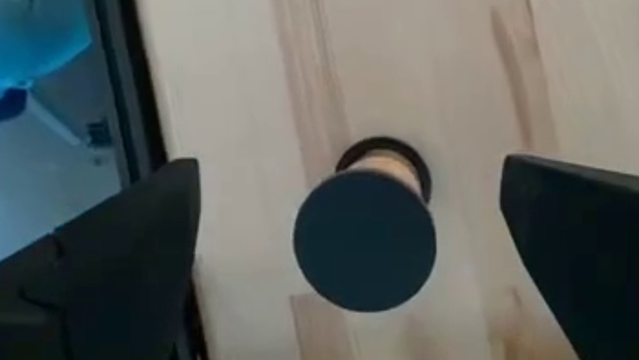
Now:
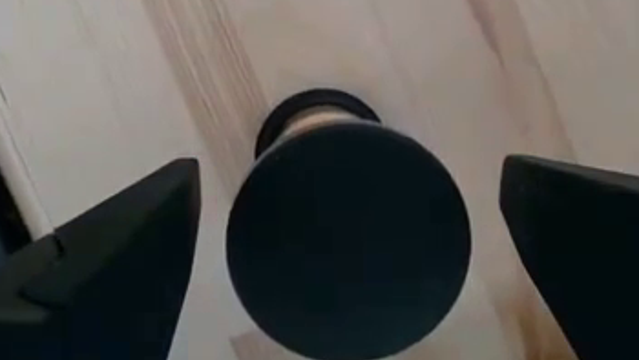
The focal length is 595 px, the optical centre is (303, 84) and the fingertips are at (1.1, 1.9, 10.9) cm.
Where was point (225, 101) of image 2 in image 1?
[321, 130]
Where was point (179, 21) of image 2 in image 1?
[302, 63]
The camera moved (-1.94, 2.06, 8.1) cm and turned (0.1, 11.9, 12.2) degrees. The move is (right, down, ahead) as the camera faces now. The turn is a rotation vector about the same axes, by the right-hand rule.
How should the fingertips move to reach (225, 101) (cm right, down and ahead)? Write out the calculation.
Match in image 1: (321, 130)
Lens distortion: small
With the camera's turn undone = (321, 130) rotated by (-0.1, -11.9, -12.2) degrees = (207, 140)
Shift in y = 140 − 101 = 39 px
Pixels from centre = 140 − 84 = 56 px
Depth = (focal length × move down − pixels from centre × move ahead) / shift = (595 × 2.06 − 56 × 8.1) / 39 = (1225.7 − 453.6) / 39 = 772.1 / 39 = 19.8 cm
Right of the camera = (x − centre x) × depth / focal length = (225 − 303) × 19.8 / 595 = -2.6 cm
Down from the camera = (y − centre y) × depth / focal length = (101 − 84) × 19.8 / 595 = 0.6 cm
From the fingertips = (right, down, depth) − fingertips = (-2.6, 0.6, 19.8) − (1.1, 1.9, 10.9) = (-3.7, -1.3, 8.9) cm
Would closing now pinch that exact spot? no
